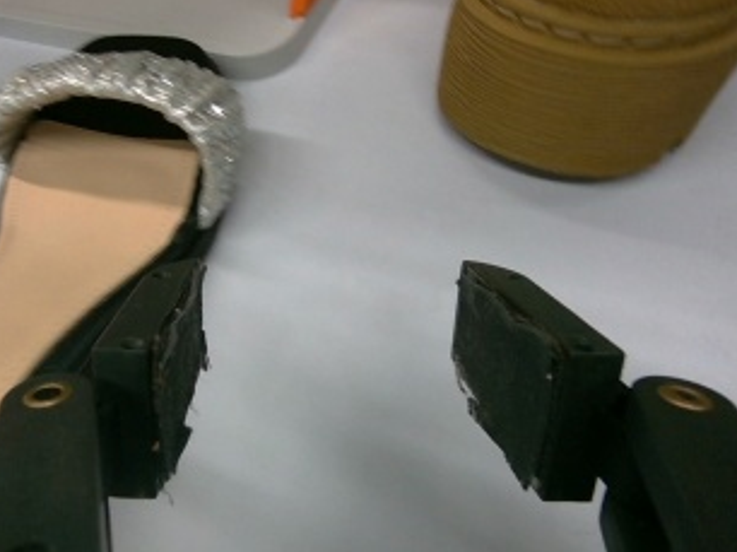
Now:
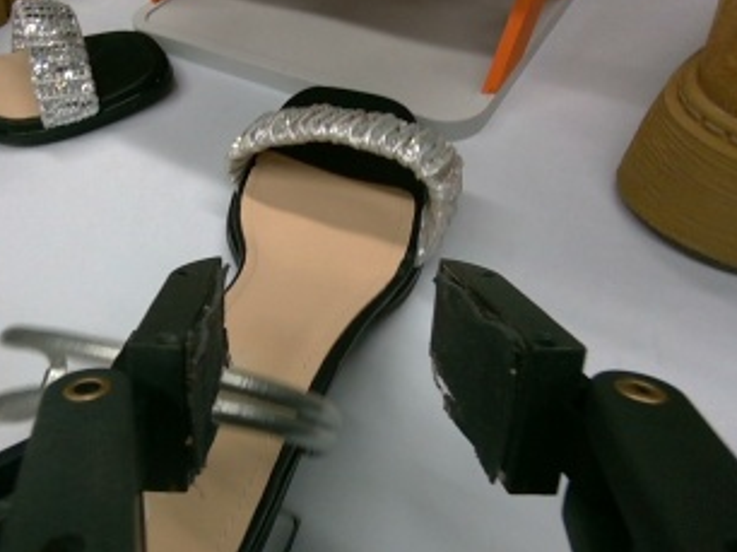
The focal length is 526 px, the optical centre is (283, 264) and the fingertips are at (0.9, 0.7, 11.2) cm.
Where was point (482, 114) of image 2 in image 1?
[293, 42]
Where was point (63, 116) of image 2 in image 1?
out of view
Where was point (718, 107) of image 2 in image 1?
out of view
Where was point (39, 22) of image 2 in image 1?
out of view
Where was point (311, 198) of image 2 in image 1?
[86, 168]
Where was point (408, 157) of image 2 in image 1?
[153, 98]
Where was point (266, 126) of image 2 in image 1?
[6, 88]
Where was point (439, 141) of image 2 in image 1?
[196, 73]
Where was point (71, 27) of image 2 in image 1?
out of view
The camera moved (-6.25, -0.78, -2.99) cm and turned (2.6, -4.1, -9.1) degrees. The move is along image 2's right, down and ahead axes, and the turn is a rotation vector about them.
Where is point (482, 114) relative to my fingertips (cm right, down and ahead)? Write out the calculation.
In image 1: (293, 42)
Lens distortion: small
With the camera's turn undone = (293, 42) rotated by (-2.6, 4.1, 9.1) degrees = (363, 76)
Shift in x = 363 − 482 = -119 px
Pixels from centre = 363 − 283 = 80 px
Depth = (focal length × move right − pixels from centre × move ahead) / shift = (526 × (-6.25) − 80 × (-2.99)) / (-119) = (-3287.5 − (-239.2)) / (-119) = -3048.3 / (-119) = 25.6 cm
Right of the camera ≈ 9.8 cm
Down from the camera ≈ -7.4 cm
Offset = (right, down, depth) − fingertips = (9.8, -7.4, 25.6) − (0.9, 0.7, 11.2) = (8.9, -8.1, 14.4) cm
Would the fingertips close on that exact spot? no
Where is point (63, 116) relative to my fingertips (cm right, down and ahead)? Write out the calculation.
In image 1: out of view, so can't triangulate
Estimated depth ≈ 27.6 cm
Right of the camera = (x − centre x) × depth / focal length = (63 − 283) × 27.6 / 526 = -11.5 cm
Down from the camera = (y − centre y) × depth / focal length = (116 − 264) × 27.6 / 526 = -7.8 cm
Offset = (right, down, depth) − fingertips = (-11.5, -7.8, 27.6) − (0.9, 0.7, 11.2) = (-12.4, -8.5, 16.4) cm
Would the fingertips close on that exact spot? no
